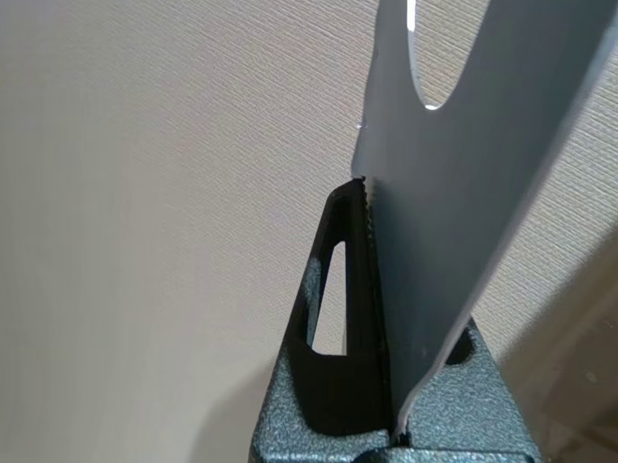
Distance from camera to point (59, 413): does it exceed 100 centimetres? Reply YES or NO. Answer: NO.
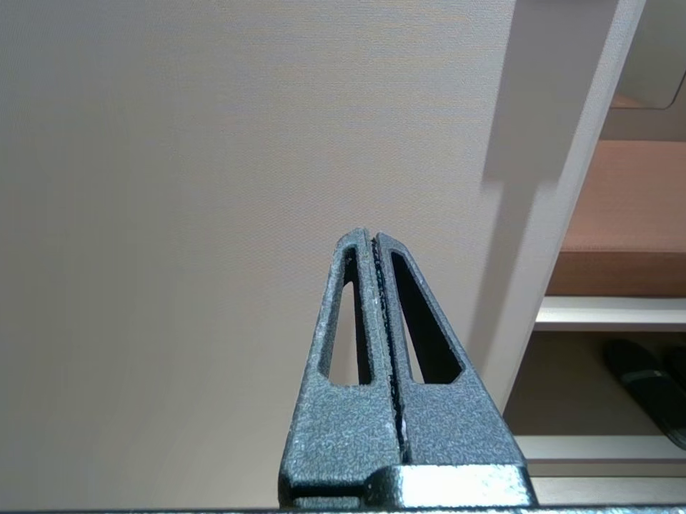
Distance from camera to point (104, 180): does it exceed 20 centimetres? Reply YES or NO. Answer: YES.
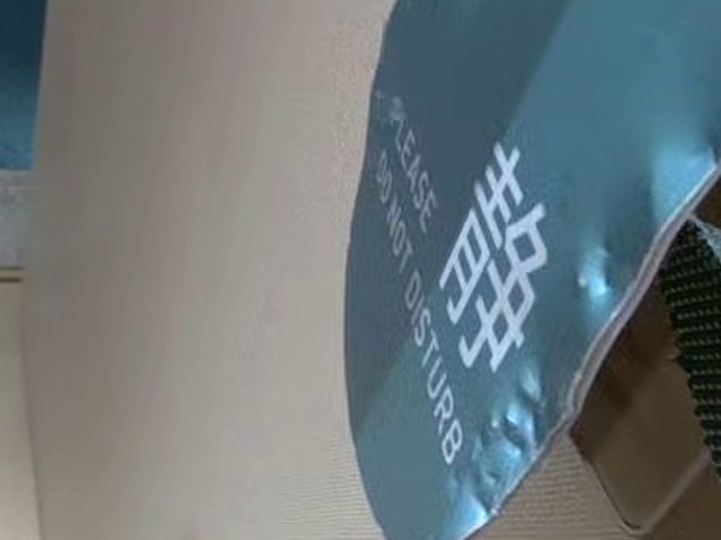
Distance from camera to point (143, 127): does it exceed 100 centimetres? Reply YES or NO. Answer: NO.
